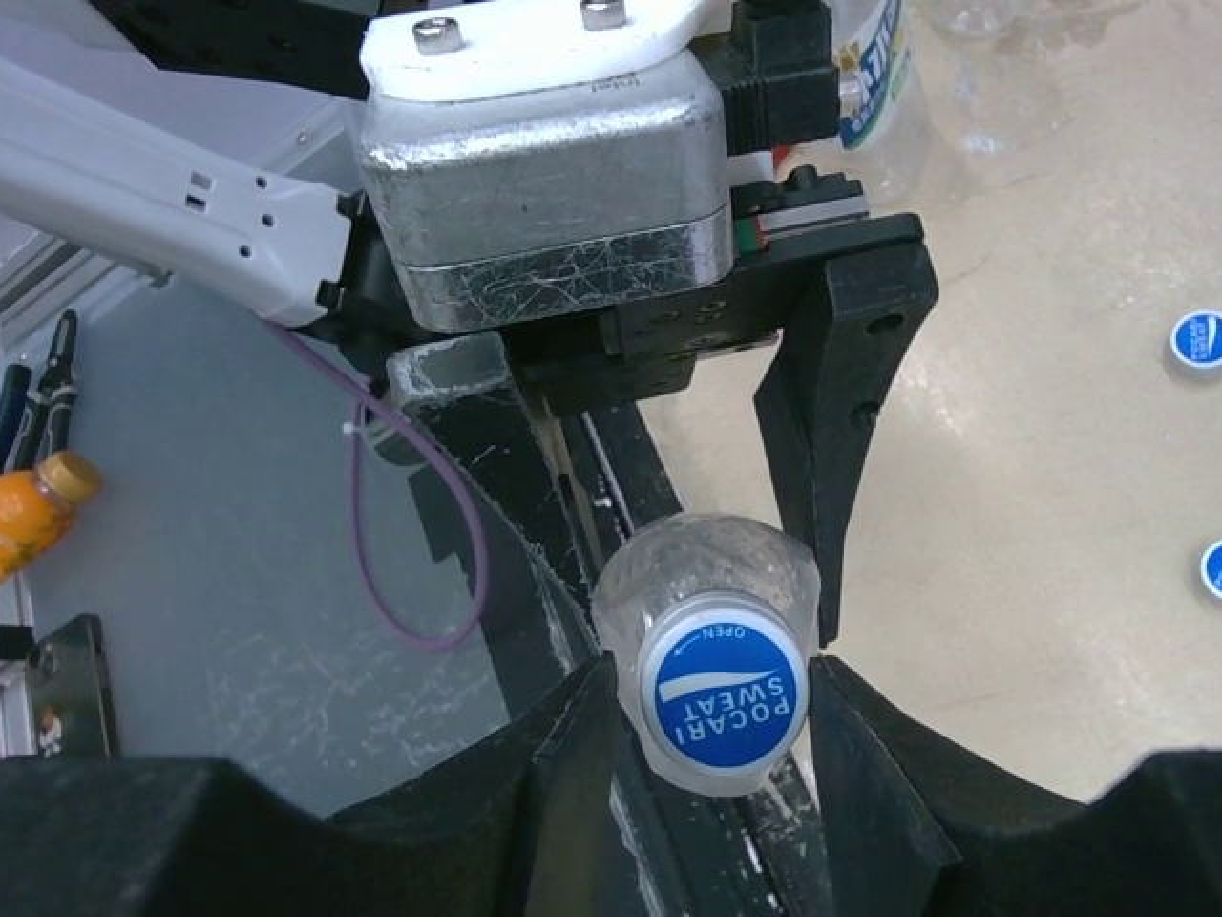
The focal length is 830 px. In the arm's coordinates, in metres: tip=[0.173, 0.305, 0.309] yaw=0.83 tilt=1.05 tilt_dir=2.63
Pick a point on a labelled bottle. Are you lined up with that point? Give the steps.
Labelled bottle: at (707, 660)
Where the gripper would land if it went straight down: (711, 672)
Offset right in the picture ≈ 0.001 m
Offset up in the picture ≈ 0.001 m
Picture right, in the arm's axes = (cos(yaw), sin(yaw)) = (cos(0.83), sin(0.83)) = (0.675, 0.738)
Picture up, in the arm's axes = (-sin(yaw), cos(yaw)) = (-0.738, 0.675)
Move = offset right * picture right + offset up * picture up = 0.001 * (0.675, 0.738) + 0.001 * (-0.738, 0.675) = (0.000, 0.001) m
Target = tip + move = (0.173, 0.305) + (0.000, 0.001) = (0.173, 0.306) m
Length of the move = sqrt(0.000^2 + 0.001^2) = 0.001 m
Lined up (within 0.02 m)? 0.001 < 0.02, so yes
